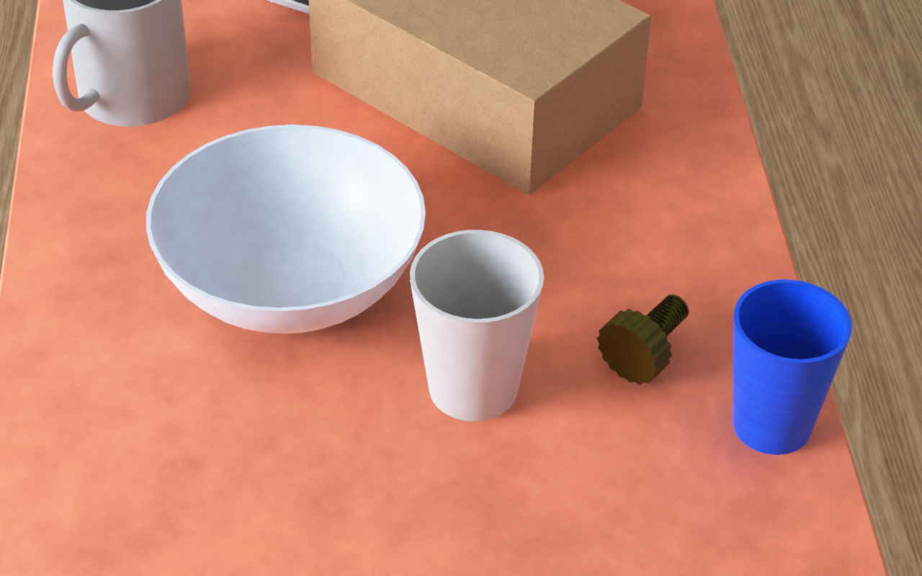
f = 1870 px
Question: Say the depth of the cup at (779, 384). A rough figure will do.
Answer: roughly 1.1 m

Question: Say the depth of the bolt at (641, 340). A rough figure will do.
Answer: roughly 1.2 m

Question: Say the depth of the spot at (287, 1). A rough figure will do.
Answer: roughly 1.5 m

